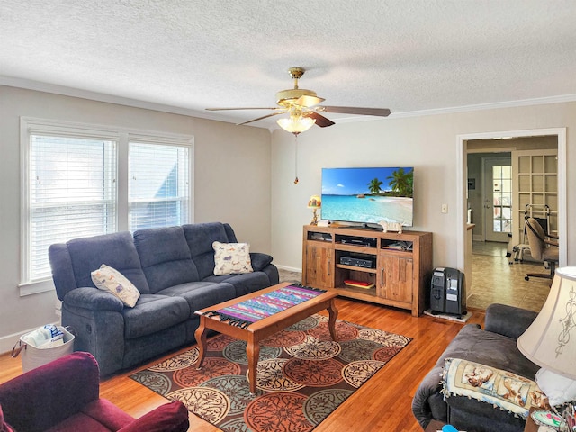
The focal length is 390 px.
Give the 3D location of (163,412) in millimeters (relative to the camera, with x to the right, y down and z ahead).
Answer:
(-436, 688, 1359)

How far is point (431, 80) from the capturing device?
3.49 m

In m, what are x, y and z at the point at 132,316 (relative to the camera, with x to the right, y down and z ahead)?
(-1.28, 0.83, 3.22)

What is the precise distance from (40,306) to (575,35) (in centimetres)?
492

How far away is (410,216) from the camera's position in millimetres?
4844

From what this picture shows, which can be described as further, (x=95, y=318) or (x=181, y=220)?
(x=181, y=220)

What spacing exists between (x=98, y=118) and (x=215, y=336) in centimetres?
264

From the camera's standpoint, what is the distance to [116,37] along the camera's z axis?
8.18 feet

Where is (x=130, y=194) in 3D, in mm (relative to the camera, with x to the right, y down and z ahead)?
(-1863, -251, 4609)

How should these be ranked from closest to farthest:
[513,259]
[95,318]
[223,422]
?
1. [223,422]
2. [95,318]
3. [513,259]

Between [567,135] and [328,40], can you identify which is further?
[567,135]

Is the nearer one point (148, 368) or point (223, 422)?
point (223, 422)

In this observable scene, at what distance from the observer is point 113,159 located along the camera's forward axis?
14.4 ft

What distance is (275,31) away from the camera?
2.37 metres

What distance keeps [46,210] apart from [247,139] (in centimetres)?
306

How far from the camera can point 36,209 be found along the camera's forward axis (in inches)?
149

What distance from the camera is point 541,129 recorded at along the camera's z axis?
419 centimetres

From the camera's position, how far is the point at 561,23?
224 centimetres

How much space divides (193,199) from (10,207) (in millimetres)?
2124

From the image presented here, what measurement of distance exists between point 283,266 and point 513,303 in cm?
338

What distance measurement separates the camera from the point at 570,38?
2.46 meters

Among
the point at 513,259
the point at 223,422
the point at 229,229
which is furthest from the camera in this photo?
the point at 513,259

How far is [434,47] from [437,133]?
2383 millimetres
